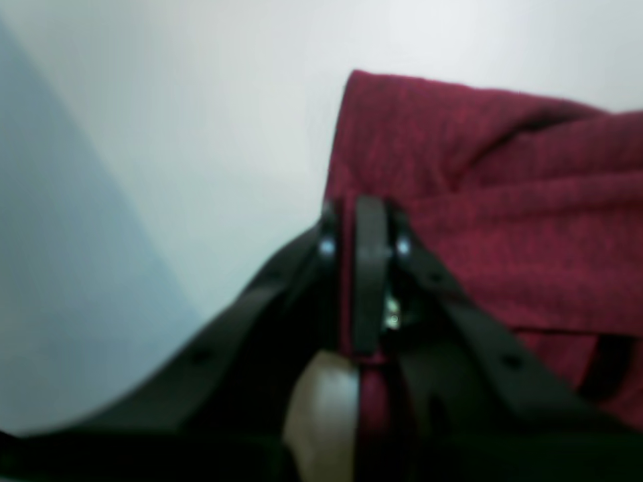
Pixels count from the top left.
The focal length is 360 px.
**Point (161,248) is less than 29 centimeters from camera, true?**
yes

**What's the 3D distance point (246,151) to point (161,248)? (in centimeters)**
5.0 centimeters

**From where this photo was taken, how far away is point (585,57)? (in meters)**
0.106 meters

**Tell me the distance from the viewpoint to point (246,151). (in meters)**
0.133 meters

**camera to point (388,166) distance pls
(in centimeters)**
11.6 centimeters

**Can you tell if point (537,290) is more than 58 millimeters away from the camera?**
yes

